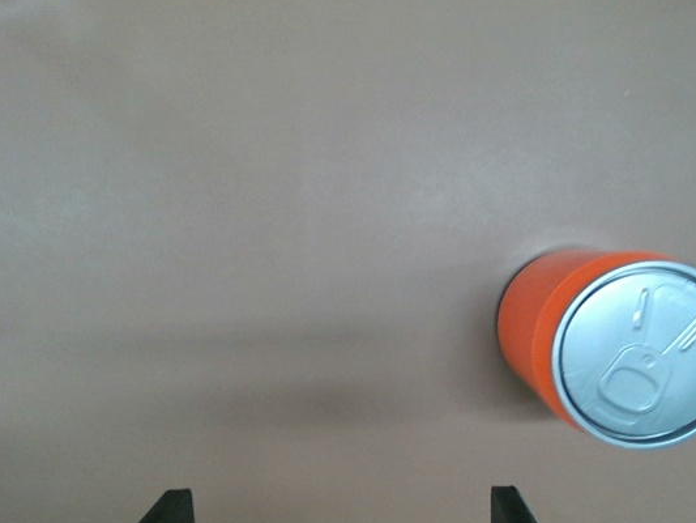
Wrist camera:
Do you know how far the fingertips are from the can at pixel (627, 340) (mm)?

357 mm

